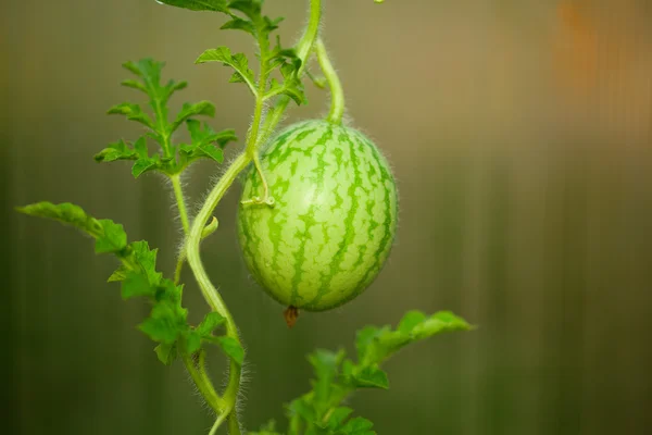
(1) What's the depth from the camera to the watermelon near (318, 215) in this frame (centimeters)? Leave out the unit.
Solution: 33.2
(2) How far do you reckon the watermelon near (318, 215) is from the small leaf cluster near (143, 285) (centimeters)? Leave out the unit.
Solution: 6.6
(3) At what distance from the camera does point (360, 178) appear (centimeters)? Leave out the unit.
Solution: 34.0
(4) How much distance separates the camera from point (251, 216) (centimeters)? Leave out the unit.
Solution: 34.1
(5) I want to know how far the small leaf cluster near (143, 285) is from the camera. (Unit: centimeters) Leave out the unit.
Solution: 29.9
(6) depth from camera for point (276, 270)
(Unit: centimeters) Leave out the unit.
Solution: 33.8
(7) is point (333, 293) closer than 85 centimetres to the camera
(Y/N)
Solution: Y
